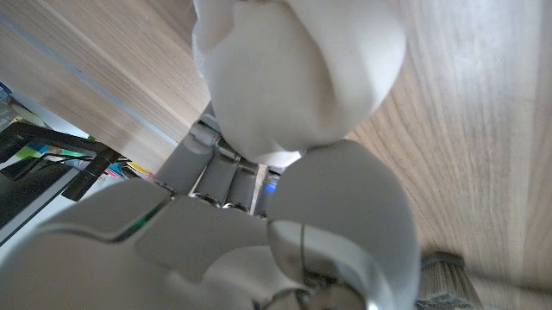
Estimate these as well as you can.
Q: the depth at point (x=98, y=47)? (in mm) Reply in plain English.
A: The camera depth at point (x=98, y=47) is 197 millimetres.
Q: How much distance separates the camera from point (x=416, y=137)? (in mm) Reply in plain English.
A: The camera is separated from point (x=416, y=137) by 154 millimetres.
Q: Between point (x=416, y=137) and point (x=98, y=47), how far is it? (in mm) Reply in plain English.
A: A straight line from point (x=98, y=47) to point (x=416, y=137) would be 312 millimetres long.
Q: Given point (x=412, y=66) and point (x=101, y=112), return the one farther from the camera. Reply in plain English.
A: In terms of distance to the camera, between point (x=412, y=66) and point (x=101, y=112) the larger belongs to point (x=101, y=112).
